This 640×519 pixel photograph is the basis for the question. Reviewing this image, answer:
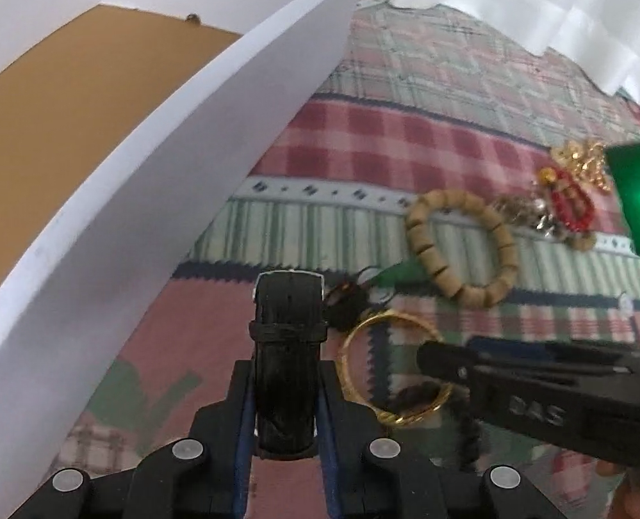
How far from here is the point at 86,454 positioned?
15.6 cm

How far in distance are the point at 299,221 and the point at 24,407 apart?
0.18 m

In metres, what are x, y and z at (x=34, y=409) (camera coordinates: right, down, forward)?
(-0.114, 0.061, 0.121)

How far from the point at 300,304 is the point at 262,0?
306 millimetres

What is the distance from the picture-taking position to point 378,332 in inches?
8.65

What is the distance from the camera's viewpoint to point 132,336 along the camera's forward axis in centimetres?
19.1

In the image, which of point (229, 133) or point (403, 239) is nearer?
point (229, 133)

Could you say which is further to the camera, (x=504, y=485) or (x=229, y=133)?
(x=229, y=133)

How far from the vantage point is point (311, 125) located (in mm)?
284

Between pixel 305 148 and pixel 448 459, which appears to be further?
pixel 305 148

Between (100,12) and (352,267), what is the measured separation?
391 mm

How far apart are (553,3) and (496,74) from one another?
0.558 ft

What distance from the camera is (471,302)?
234 mm

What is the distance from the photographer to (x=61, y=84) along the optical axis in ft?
0.87

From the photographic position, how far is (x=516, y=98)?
1.215 feet

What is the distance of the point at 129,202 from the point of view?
13.5 centimetres

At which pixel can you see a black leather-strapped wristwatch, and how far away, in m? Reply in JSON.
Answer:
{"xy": [289, 354], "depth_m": 0.098}

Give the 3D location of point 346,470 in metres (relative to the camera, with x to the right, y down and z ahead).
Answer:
(0.006, 0.043, 0.073)
